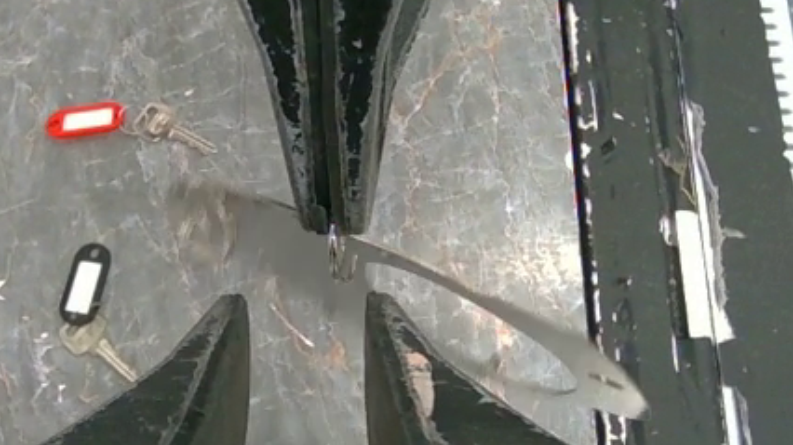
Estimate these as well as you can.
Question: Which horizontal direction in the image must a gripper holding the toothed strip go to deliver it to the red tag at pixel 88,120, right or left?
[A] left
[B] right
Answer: A

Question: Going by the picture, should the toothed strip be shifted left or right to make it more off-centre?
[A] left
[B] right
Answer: B

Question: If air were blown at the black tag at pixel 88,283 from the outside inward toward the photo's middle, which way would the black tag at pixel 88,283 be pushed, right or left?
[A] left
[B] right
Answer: B

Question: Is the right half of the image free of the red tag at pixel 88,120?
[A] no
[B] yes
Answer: B

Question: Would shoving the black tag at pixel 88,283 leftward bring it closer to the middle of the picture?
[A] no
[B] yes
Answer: A

